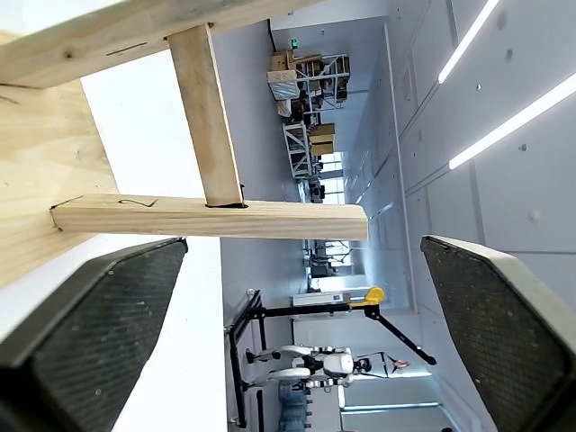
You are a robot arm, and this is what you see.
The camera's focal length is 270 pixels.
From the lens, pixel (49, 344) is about 0.05 meters away.
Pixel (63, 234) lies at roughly 0.19 meters from the camera.
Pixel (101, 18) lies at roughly 0.14 meters from the camera.
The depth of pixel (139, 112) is 0.32 meters.
